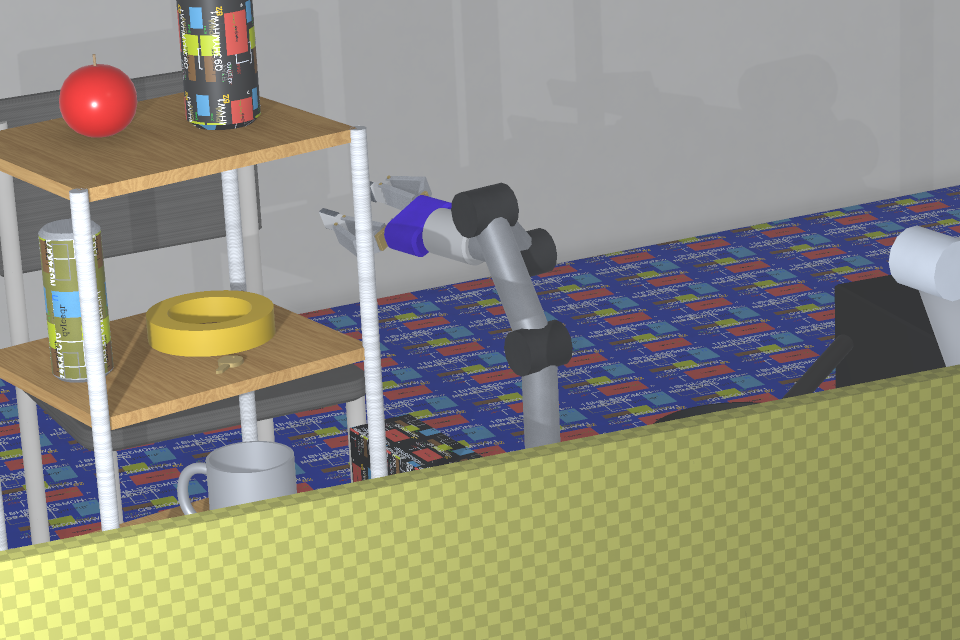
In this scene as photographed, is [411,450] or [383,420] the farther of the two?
[411,450]

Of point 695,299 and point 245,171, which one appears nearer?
point 245,171

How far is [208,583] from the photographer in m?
2.04

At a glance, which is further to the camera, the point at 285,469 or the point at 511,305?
the point at 511,305

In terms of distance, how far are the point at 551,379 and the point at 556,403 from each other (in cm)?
3.2

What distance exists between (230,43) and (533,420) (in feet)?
2.98

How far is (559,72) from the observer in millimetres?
6067

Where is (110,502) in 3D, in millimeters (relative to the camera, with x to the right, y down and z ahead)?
(-308, 152, 2417)

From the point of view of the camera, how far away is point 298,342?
2.57m

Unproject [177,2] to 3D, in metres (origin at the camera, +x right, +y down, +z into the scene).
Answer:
(-0.259, -0.272, 2.481)

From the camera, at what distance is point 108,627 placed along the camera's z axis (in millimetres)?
2023

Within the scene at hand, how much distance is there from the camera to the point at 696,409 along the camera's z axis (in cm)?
319.6

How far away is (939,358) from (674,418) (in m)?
1.22

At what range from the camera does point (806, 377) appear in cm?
323.6

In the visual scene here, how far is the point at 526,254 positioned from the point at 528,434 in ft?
0.68

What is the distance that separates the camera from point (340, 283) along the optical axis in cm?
597.1

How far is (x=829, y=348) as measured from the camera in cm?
328.7

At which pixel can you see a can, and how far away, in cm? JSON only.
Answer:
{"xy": [69, 300], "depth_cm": 246.5}
